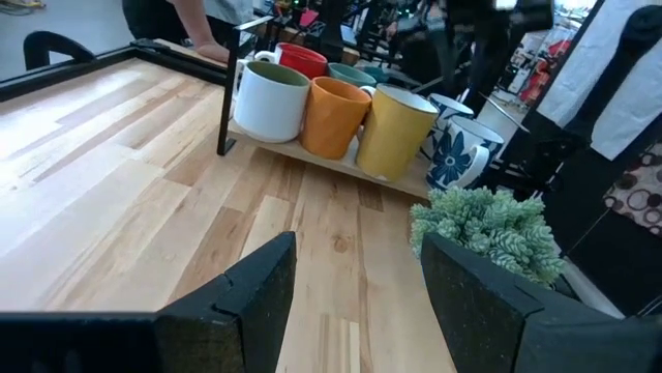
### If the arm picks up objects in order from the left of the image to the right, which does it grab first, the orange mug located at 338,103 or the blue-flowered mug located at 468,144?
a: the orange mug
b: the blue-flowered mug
a

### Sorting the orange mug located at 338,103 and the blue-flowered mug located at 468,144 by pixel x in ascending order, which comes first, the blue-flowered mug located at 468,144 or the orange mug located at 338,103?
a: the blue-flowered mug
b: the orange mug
b

